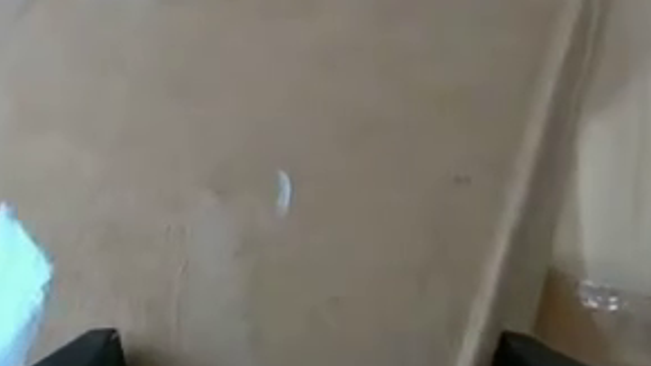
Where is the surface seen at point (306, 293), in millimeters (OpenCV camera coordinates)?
(-3, 16, 106)

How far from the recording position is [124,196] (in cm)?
11.9

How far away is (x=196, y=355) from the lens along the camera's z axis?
105 mm

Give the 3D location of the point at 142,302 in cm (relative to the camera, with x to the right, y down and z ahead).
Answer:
(-2.9, 1.9, 11.0)

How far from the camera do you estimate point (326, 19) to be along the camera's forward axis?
124mm

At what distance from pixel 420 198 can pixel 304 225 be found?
0.02 metres

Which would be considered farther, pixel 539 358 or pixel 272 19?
pixel 272 19

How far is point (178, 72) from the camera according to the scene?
0.13 meters

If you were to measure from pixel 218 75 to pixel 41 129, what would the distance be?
0.113 feet

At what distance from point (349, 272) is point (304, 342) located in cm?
1.2

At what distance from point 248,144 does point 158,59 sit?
0.03 m

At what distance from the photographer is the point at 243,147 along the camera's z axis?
0.12 meters

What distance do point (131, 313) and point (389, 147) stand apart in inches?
1.86

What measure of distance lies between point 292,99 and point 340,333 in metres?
0.04

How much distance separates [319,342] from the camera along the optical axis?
0.10m

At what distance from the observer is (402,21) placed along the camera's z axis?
0.399 ft

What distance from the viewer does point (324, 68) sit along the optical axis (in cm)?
12.1

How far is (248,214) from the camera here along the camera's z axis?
113 mm

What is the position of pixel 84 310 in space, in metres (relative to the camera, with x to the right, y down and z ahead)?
(-0.039, 0.020, 0.112)
